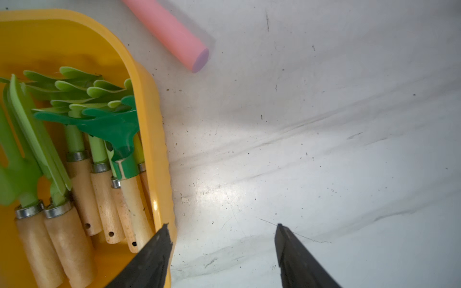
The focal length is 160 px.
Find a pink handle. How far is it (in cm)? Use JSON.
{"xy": [183, 44], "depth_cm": 14.2}
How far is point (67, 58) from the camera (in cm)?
14.0
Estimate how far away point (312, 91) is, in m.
0.171
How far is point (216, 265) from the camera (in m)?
0.213
